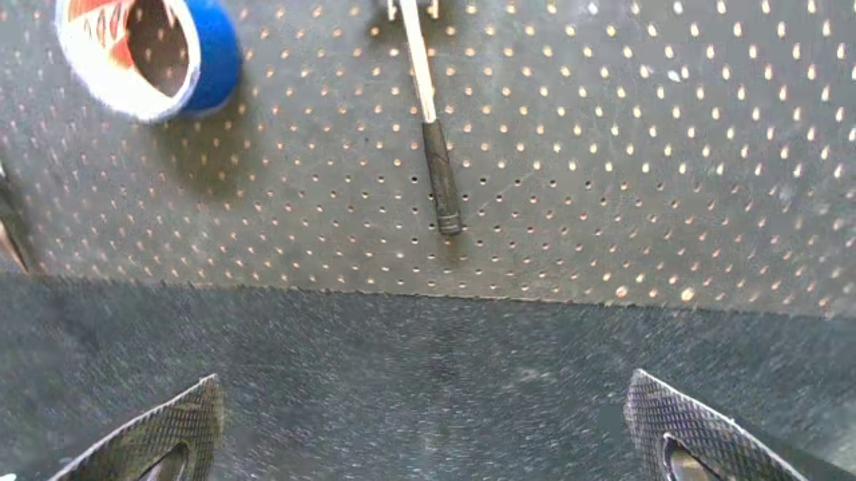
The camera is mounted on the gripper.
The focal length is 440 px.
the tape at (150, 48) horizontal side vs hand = left
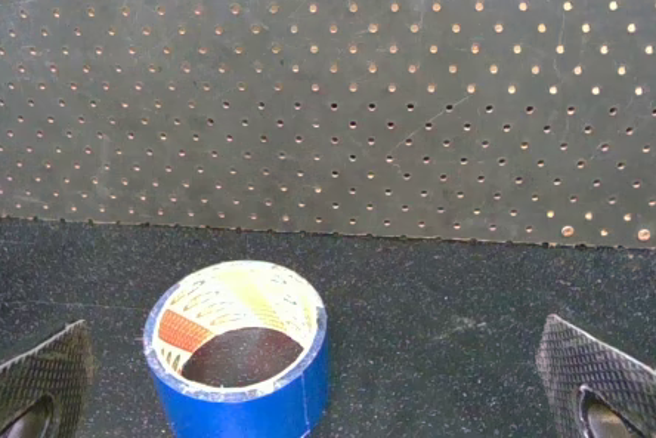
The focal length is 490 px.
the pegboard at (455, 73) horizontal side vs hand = right
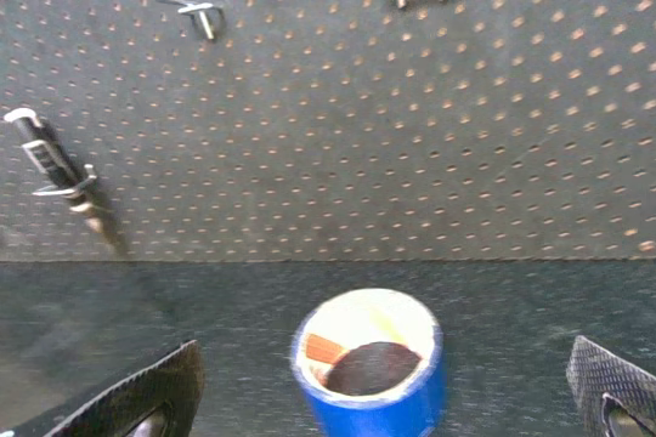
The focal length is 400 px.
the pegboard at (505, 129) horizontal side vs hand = right
